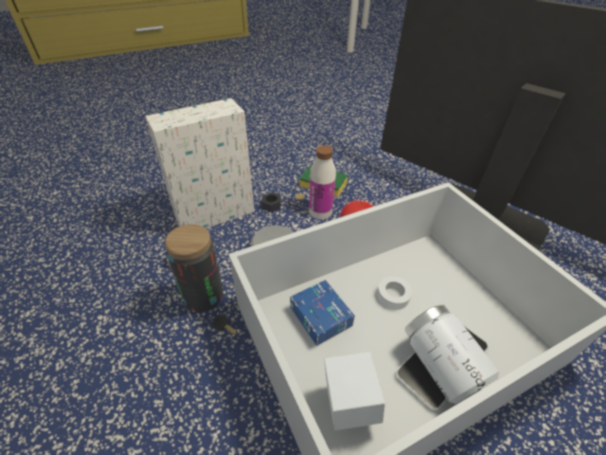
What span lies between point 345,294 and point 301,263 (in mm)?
92

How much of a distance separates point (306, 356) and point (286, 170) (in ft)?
1.571

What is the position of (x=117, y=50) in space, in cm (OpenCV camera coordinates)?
(-74.7, -71.3, 145.3)

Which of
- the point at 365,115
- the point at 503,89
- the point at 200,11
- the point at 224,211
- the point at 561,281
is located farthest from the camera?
the point at 200,11

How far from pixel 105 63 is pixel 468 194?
1381 mm

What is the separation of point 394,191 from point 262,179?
0.990 feet

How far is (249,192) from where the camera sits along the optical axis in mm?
713

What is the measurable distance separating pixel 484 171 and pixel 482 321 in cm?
28.0

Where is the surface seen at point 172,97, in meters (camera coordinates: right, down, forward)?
(-0.420, -0.420, 1.160)

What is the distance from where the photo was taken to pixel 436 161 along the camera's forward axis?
725 mm

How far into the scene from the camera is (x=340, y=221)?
0.554 meters

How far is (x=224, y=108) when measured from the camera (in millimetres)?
606

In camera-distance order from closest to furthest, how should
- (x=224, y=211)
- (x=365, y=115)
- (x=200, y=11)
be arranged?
(x=224, y=211), (x=365, y=115), (x=200, y=11)

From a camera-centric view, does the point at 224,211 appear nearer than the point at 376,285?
No

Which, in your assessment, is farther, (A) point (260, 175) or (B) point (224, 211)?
(A) point (260, 175)

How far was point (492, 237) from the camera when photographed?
56.9cm

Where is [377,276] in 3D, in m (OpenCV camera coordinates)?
(0.129, 0.085, 0.626)

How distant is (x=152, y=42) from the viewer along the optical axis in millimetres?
1484

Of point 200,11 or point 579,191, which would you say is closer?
point 579,191

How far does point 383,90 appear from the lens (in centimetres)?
122.6

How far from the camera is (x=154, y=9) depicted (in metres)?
1.419

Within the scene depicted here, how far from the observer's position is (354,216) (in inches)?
22.14

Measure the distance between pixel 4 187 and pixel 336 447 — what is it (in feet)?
2.852
